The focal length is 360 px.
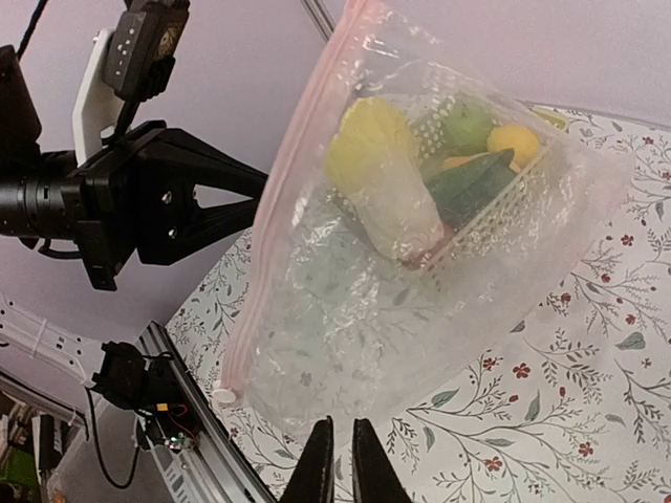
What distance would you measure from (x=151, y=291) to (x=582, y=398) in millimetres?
741

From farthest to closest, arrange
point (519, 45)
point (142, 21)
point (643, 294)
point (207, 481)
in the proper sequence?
point (519, 45) → point (207, 481) → point (643, 294) → point (142, 21)

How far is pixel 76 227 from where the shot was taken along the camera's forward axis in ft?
0.458

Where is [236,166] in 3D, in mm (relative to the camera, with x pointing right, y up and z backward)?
(-53, 44, -180)

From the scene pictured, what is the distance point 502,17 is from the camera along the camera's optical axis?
45.0cm

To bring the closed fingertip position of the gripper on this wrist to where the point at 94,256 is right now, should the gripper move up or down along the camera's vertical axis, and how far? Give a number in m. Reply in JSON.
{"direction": "up", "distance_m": 0.049}

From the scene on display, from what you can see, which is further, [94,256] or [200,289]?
[200,289]

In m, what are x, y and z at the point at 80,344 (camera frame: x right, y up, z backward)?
(-0.349, -0.129, -0.389)

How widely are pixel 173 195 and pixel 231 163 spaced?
0.035 m

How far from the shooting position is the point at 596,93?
43.4cm

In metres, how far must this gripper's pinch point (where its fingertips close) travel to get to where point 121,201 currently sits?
0.138

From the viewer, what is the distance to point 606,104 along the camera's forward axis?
0.433 metres

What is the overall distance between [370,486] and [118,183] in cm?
15.4

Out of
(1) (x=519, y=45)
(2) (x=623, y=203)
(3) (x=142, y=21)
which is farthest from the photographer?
(1) (x=519, y=45)

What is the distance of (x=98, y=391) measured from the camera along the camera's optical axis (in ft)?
1.316

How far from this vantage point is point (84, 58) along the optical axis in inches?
17.16

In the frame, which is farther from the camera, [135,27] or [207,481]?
[207,481]

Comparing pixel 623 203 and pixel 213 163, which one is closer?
pixel 213 163

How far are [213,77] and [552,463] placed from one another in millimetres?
773

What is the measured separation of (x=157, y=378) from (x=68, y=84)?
0.508 metres

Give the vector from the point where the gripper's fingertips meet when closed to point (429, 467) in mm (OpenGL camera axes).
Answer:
(88, -159, -202)

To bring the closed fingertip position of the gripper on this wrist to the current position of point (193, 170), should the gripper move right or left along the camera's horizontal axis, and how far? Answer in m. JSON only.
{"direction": "left", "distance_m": 0.071}

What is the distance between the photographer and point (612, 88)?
40.5cm

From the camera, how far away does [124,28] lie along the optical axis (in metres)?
0.118

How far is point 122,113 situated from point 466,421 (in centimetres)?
37.0

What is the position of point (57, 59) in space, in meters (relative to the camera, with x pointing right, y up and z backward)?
(-0.460, 0.314, -0.403)

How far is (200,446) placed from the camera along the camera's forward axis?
43.1 centimetres
